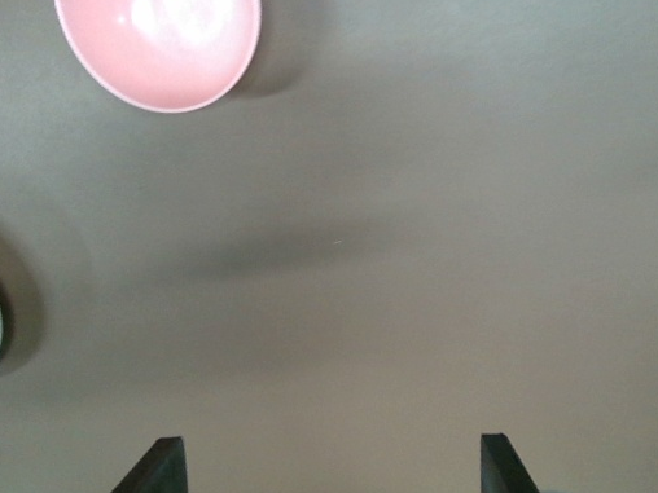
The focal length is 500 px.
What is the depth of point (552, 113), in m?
0.389
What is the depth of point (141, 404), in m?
0.530
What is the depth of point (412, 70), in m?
0.383
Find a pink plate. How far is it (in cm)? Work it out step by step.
Position in the image: (159, 21)
Edges: (64, 29), (258, 29)
Size in the image = 258 − 64 = 194 px
Real size ≈ 13.5 cm
Depth = focal length × real size ÷ size in the image = 500 × 13.5 ÷ 194 = 34.8 cm
